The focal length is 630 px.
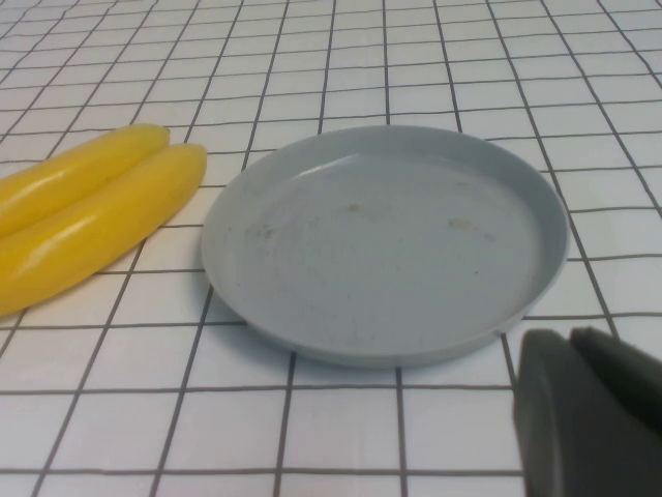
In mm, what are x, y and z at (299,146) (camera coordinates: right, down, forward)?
(-19, -74, 402)

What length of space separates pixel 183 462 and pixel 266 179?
0.612 ft

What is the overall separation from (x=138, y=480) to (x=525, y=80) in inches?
15.33

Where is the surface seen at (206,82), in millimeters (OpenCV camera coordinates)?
(-103, -151, 530)

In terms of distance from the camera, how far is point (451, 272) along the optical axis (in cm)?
32.8

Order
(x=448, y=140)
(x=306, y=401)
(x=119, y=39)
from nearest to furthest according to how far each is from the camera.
(x=306, y=401), (x=448, y=140), (x=119, y=39)

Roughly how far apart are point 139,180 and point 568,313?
24.5 cm

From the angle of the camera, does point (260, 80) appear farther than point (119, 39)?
No

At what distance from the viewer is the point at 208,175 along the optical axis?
42.2 centimetres

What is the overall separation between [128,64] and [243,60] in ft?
0.35

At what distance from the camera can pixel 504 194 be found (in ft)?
1.21

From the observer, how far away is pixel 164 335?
0.32m

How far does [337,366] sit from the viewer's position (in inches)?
11.47

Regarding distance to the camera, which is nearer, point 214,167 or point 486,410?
point 486,410

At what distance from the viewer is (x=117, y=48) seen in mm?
604

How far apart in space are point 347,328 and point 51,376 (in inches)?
5.68

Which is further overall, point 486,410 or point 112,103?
point 112,103

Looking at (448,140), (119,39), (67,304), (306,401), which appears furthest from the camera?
(119,39)

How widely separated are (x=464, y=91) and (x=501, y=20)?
0.445ft

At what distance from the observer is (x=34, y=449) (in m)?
0.27

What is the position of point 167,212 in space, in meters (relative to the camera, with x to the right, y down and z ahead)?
(-0.097, -0.029, 0.376)

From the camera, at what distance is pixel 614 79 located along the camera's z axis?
0.47 m

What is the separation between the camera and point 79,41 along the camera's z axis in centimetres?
62.5
